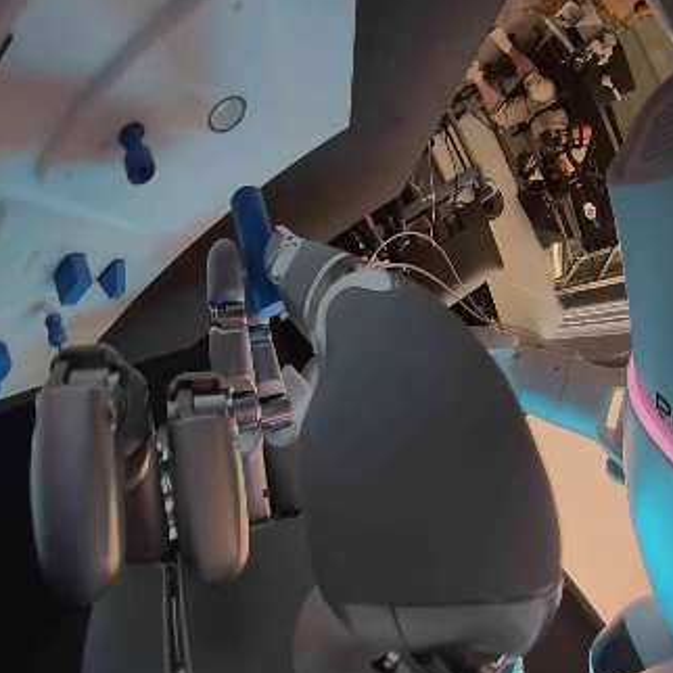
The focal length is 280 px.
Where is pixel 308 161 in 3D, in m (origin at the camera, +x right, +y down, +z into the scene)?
(-0.025, -0.131, 0.244)

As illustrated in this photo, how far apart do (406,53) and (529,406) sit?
0.45 meters

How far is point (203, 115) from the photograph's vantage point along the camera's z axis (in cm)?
11.2

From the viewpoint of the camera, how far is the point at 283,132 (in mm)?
173

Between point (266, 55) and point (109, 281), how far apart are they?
0.15 meters

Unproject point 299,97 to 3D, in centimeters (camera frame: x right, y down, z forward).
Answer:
(-2.1, -12.0, 15.1)

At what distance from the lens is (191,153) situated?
0.422ft

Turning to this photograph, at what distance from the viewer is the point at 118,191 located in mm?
109

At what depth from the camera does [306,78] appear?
0.14 m

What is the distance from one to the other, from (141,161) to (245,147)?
8.4cm

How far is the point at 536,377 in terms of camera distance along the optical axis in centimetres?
39.0

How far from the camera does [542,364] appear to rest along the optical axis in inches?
15.23

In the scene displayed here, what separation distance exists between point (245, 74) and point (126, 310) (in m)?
0.22

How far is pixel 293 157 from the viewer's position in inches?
8.48

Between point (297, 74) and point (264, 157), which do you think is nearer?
point (297, 74)

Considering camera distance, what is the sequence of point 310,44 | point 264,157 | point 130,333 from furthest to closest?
point 130,333
point 264,157
point 310,44

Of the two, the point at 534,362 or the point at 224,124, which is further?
the point at 534,362
